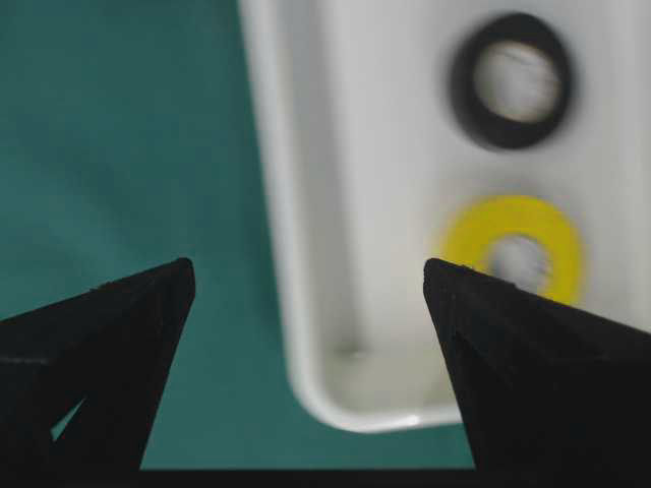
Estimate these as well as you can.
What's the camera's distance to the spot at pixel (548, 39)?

It's roughly 31.7 centimeters from the lens.

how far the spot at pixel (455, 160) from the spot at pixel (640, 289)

Estimated: 12.6 centimeters.

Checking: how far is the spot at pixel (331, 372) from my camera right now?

About 32.0 centimeters from the camera.

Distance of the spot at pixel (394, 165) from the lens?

I'd say 33.1 centimeters.

